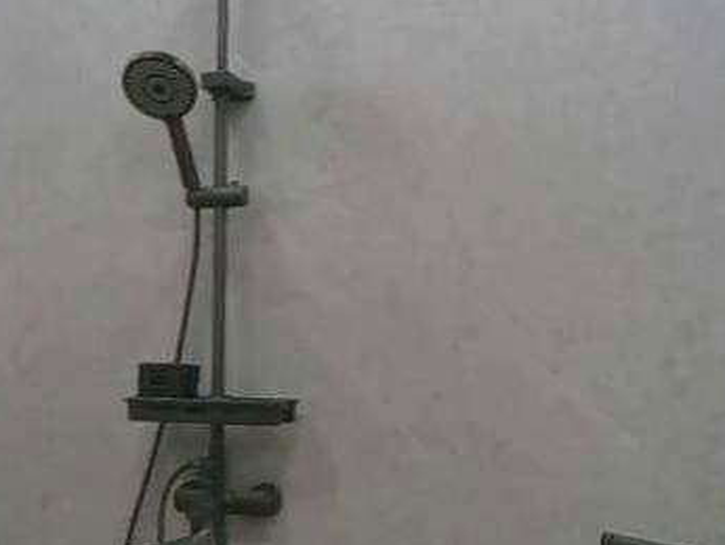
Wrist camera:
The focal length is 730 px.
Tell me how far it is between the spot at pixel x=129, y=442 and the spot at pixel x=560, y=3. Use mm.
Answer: 1055
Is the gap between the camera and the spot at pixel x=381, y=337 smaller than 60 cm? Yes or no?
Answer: No.
